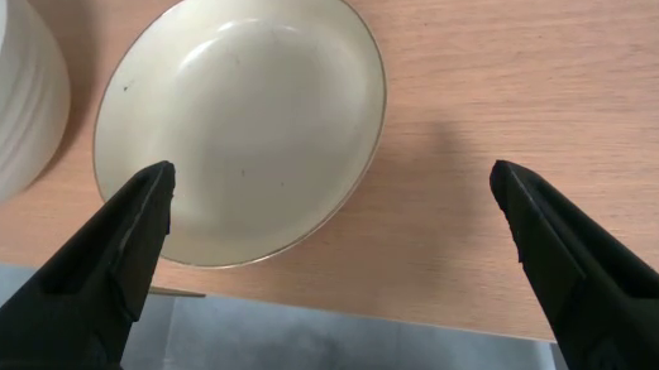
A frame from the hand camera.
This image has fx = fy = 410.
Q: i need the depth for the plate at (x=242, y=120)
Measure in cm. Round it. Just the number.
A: 24
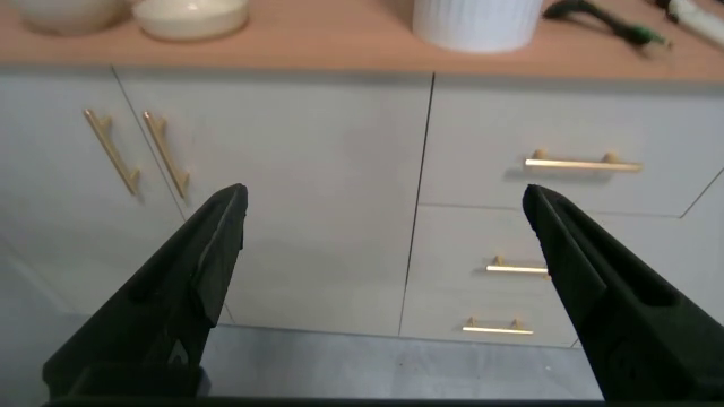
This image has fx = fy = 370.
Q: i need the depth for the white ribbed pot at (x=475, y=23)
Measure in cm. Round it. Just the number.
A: 36
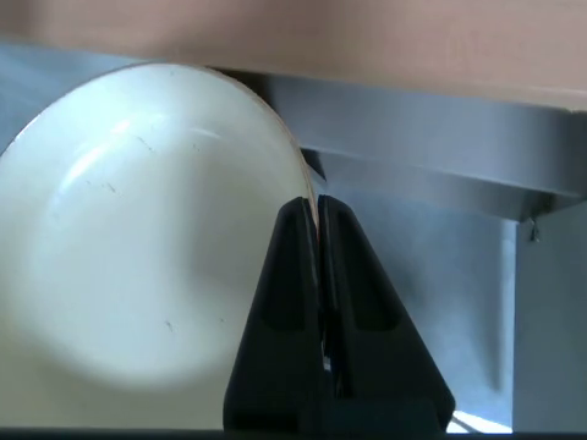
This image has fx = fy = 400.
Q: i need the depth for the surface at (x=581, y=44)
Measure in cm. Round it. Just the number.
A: 18
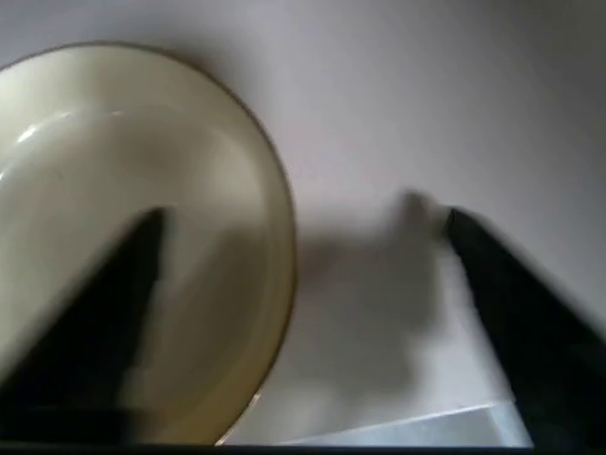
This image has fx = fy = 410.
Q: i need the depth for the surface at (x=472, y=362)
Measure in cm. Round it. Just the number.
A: 14
